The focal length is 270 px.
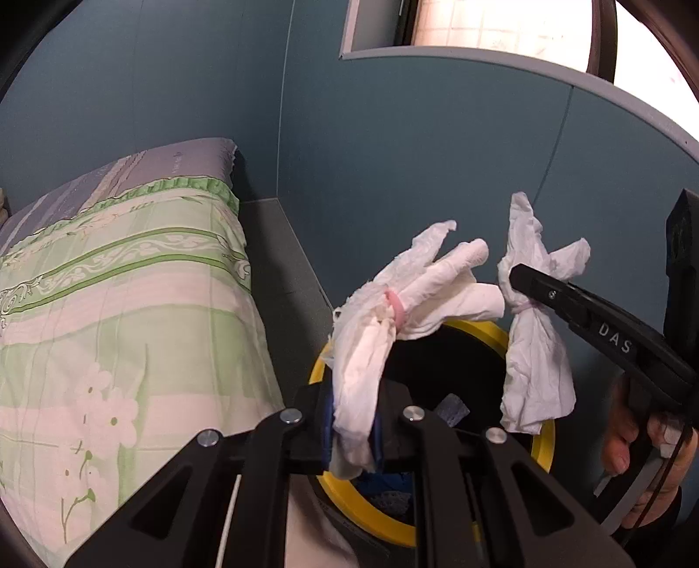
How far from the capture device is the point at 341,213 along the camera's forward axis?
2.564 feet

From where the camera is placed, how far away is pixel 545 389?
13.7 centimetres

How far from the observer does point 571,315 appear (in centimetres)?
10.5

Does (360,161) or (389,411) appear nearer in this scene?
(389,411)

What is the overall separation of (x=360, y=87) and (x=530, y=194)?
51.5 centimetres

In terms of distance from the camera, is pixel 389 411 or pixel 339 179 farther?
pixel 339 179

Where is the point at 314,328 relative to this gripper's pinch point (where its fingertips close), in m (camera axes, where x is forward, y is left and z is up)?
(0.814, 0.125, -0.076)

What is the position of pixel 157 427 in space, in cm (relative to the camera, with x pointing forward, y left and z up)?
(17.6, 17.6, -11.9)

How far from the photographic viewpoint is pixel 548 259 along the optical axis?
15.7 cm

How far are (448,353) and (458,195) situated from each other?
237mm

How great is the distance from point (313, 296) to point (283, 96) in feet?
3.711

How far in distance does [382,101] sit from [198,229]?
1.502ft

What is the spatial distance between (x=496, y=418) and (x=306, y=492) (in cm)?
25.2

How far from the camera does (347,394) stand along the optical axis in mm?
89

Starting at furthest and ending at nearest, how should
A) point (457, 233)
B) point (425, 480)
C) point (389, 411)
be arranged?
point (457, 233)
point (389, 411)
point (425, 480)

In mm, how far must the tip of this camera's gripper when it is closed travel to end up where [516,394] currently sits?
113

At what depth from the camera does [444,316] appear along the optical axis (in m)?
0.132

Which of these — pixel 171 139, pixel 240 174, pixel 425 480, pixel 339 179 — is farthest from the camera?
pixel 240 174

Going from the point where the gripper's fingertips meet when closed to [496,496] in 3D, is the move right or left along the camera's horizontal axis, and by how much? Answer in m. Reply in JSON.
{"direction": "right", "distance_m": 0.035}

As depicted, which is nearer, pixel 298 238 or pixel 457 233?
pixel 457 233

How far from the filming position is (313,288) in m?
1.085

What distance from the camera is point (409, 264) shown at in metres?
0.125

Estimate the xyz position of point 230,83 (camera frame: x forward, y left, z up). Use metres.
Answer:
(0.979, 0.632, 1.133)

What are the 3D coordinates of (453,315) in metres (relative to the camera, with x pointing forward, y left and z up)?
(0.133, -0.054, -0.009)

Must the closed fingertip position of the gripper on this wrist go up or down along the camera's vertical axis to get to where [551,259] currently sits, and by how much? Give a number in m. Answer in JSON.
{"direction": "up", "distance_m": 0.062}

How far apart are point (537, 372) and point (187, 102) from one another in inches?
65.71

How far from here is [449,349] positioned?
32.8 cm
